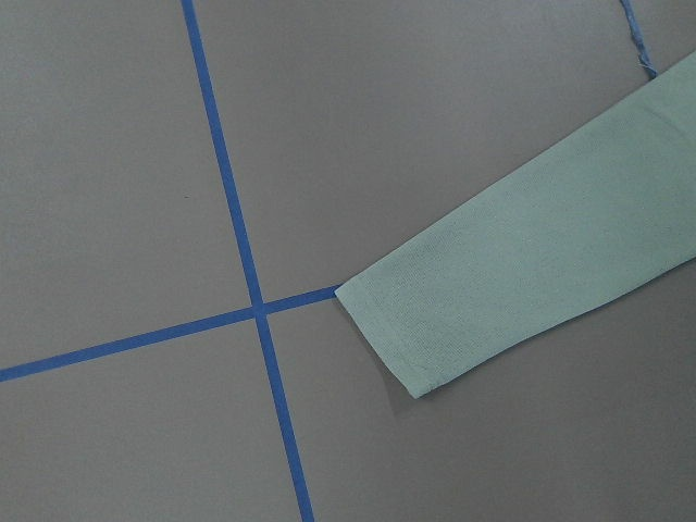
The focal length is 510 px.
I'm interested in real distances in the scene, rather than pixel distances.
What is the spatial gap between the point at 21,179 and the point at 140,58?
0.498 feet

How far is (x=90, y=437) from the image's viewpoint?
422 millimetres

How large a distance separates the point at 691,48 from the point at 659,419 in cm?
34.5

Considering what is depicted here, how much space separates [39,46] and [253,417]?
38.7 centimetres

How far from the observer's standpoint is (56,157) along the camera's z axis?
44.8 cm

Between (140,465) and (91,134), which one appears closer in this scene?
(140,465)

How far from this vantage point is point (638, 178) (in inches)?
18.02

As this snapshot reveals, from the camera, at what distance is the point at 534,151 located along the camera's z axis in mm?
460

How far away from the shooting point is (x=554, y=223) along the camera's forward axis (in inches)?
17.77

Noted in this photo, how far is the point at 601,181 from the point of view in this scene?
45.7cm

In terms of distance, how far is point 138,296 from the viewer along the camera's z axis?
437 millimetres

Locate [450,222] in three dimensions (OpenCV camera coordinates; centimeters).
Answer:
(9.1, -3.7, 44.8)

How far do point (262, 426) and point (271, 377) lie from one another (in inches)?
1.61

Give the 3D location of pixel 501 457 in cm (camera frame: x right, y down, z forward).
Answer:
(13.0, 16.4, 42.8)

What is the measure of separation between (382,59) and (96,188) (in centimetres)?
28.2

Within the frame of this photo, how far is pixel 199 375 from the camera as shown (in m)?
0.43

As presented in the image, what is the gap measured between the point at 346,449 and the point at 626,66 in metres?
0.43

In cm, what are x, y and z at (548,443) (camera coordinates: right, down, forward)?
(17.0, 15.3, 43.0)

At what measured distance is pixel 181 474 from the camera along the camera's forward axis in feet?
1.38

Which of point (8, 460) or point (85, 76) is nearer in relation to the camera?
point (8, 460)

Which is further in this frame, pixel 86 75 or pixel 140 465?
pixel 86 75
